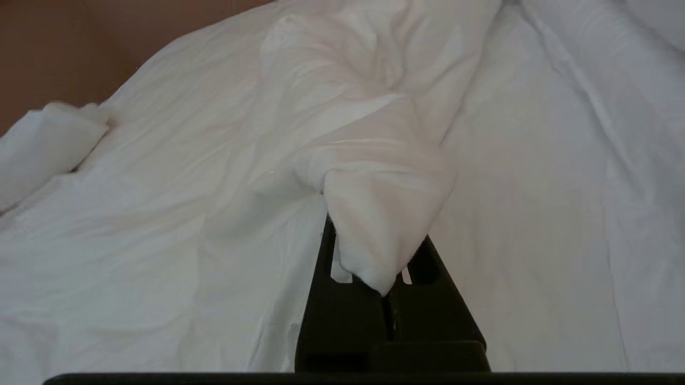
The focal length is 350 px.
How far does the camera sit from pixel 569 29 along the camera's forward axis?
0.581m

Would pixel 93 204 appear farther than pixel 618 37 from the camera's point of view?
Yes

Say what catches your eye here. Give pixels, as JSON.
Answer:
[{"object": "duvet", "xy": [374, 161]}]

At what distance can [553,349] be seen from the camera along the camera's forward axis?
1.144 feet

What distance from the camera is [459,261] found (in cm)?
44.7

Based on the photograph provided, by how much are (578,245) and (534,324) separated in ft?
0.360

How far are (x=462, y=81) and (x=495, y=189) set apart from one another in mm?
273

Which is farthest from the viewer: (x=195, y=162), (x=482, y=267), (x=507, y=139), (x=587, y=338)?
(x=195, y=162)

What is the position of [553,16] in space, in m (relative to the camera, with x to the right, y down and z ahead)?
(0.387, -0.329, 0.636)

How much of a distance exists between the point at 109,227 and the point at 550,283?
80.0cm

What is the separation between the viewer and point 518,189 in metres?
0.480

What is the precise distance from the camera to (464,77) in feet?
2.204

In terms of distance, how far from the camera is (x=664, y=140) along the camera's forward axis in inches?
15.00

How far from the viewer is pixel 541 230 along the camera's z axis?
1.408ft

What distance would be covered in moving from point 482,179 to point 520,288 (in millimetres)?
178

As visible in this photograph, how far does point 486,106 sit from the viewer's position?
0.622m

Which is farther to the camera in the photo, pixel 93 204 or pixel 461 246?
pixel 93 204

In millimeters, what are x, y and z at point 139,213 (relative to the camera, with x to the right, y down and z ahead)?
(-426, 39, 714)
